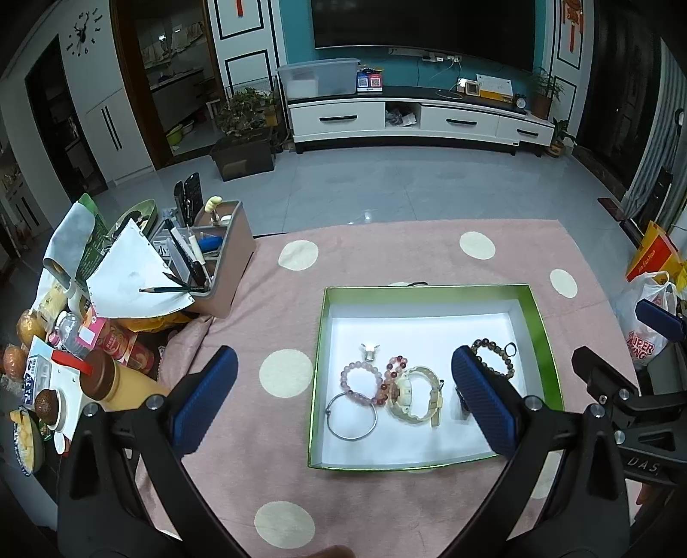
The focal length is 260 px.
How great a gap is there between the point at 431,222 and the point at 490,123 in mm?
1615

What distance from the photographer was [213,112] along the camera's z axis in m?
2.737

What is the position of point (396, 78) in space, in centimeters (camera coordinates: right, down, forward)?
(38.5, -140.3, 151.2)

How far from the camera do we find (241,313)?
0.385 m

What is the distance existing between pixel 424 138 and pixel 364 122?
45.6 centimetres

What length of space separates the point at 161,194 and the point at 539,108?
10.181 ft

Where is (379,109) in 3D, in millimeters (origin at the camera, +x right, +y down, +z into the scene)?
(227, -1030, 1433)

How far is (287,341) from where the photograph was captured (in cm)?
35.3

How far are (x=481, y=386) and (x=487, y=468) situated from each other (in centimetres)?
26.9

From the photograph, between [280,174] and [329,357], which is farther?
[280,174]

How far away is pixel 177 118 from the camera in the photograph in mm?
2261

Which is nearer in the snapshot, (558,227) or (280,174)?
(558,227)

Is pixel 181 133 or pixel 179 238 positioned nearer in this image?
pixel 179 238

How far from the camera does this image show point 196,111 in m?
2.592

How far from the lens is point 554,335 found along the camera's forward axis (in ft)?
1.026

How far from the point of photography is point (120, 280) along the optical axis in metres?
0.305

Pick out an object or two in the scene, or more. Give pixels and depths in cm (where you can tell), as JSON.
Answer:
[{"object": "pink organizer", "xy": [223, 253], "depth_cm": 36.4}, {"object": "green-rimmed box", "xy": [542, 331], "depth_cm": 25.3}, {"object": "pink bead bracelet", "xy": [362, 382]}, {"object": "silver bangle", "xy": [351, 415]}, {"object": "cup", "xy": [103, 378]}, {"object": "brown bead bracelet", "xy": [494, 356]}]

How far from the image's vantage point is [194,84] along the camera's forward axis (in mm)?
2372
